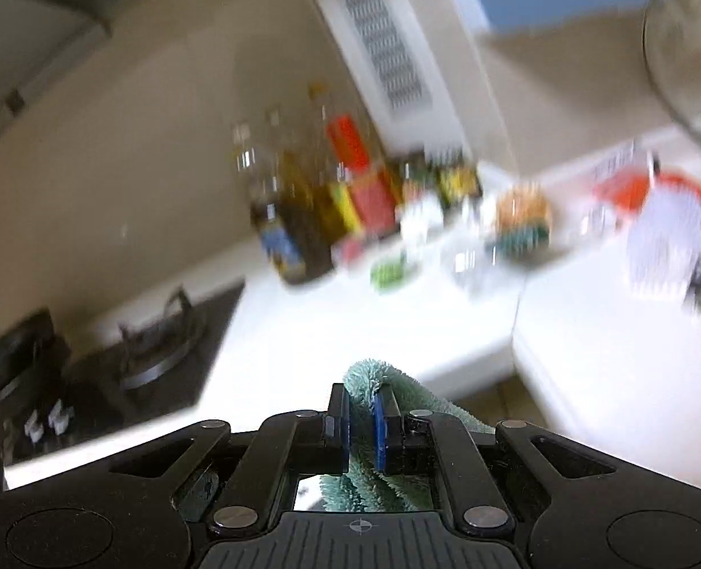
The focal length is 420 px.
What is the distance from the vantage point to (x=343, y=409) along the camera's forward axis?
0.11 m

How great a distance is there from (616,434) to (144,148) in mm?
969

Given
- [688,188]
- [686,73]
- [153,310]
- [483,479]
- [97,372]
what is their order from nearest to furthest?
1. [483,479]
2. [688,188]
3. [686,73]
4. [97,372]
5. [153,310]

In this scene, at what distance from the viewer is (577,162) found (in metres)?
0.52

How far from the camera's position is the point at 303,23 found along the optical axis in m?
0.75

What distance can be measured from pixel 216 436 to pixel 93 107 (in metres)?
1.00

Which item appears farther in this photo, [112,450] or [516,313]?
[112,450]

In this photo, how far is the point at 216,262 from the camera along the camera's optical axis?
94.6cm

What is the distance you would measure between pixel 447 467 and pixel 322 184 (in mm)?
679

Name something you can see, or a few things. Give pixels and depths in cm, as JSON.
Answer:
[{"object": "green cloth", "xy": [363, 377], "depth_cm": 12.7}]

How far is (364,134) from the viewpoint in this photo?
26.76 inches

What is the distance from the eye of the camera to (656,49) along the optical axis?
1.445 feet

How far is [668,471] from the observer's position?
18.0 cm

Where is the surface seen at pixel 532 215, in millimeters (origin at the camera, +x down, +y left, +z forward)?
(-86, -223, 485)

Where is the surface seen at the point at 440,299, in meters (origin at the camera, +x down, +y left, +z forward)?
(0.017, -0.105, 0.488)

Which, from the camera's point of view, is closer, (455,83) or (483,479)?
(483,479)

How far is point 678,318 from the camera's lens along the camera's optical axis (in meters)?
0.28

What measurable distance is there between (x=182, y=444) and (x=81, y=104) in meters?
1.02
